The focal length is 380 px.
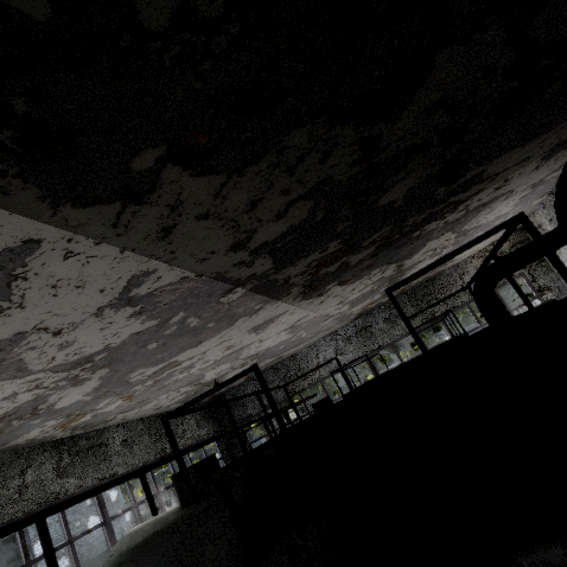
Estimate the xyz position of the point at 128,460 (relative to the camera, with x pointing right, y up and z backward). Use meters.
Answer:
(-5.98, -6.85, -14.19)

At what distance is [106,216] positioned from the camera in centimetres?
414

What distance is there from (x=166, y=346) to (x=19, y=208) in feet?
19.7

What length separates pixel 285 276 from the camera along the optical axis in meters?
8.60

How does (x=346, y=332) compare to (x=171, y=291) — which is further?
(x=346, y=332)

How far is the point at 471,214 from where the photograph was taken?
37.4ft

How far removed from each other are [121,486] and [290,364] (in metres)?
61.8

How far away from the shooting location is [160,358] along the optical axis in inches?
381

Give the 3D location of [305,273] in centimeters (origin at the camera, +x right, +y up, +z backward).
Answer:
(51, 22, -905)

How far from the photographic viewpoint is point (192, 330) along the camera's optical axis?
888 cm

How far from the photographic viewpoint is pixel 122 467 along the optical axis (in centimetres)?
1378

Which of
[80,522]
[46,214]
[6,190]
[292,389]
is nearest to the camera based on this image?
[6,190]

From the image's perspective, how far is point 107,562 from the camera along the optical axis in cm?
488

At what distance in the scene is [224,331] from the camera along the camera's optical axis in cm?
1021

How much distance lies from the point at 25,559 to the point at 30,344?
26.2ft

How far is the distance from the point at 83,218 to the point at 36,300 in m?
1.68

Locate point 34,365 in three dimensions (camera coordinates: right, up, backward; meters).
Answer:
(-4.40, -1.47, -6.57)

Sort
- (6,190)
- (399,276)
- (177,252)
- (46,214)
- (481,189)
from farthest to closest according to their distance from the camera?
(399,276), (481,189), (177,252), (46,214), (6,190)

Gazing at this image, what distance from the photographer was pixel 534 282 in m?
17.0

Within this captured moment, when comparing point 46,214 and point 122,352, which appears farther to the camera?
point 122,352

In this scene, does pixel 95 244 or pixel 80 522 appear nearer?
pixel 95 244

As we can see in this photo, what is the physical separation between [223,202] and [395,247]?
6.97 m

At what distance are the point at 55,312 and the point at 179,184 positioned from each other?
2814 mm
